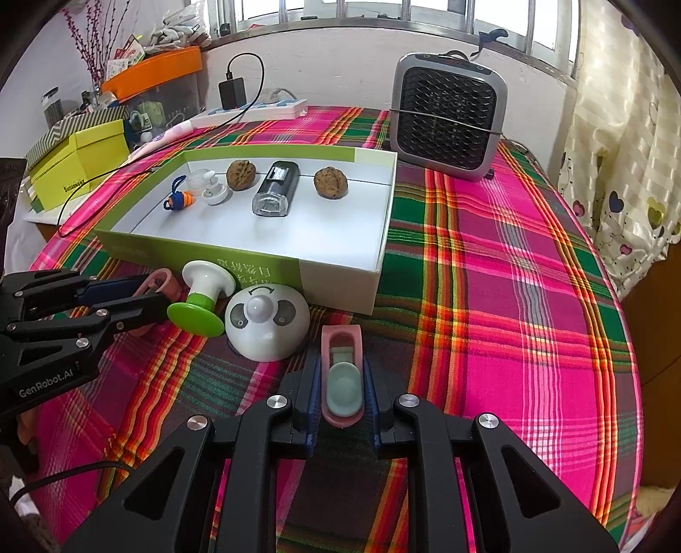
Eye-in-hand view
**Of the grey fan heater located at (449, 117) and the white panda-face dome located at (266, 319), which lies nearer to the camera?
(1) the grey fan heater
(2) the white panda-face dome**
2

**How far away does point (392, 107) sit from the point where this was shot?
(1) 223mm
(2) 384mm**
1

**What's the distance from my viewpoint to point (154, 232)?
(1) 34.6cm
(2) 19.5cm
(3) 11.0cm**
2

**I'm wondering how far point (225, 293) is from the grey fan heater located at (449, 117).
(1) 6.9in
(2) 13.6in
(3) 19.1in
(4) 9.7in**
4

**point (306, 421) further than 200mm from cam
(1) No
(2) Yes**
1

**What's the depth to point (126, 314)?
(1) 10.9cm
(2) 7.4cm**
1

